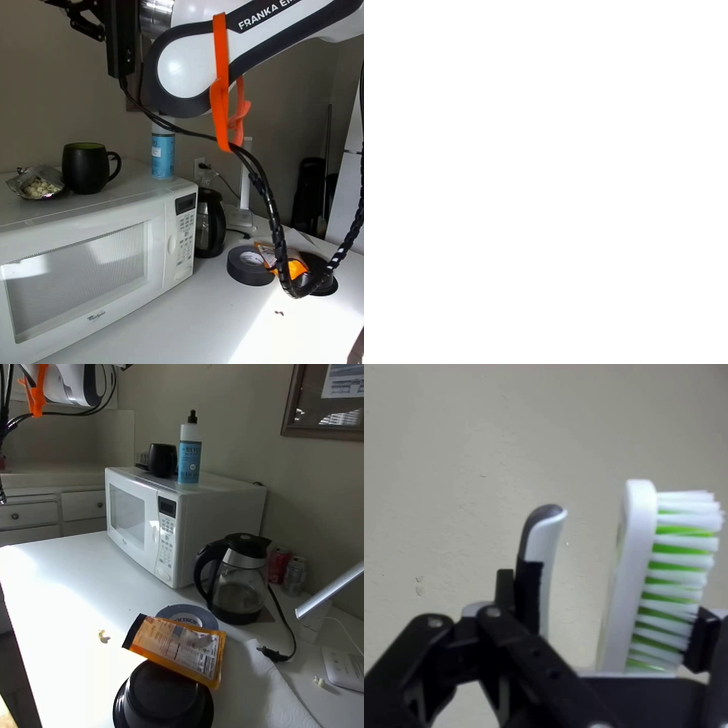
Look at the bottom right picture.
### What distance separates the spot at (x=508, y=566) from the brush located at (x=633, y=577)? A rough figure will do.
~444mm

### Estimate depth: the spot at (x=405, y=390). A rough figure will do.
~514mm

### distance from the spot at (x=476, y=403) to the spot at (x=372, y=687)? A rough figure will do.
~559mm

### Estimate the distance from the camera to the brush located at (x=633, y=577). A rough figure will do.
~131mm

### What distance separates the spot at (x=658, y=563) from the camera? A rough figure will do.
~133mm

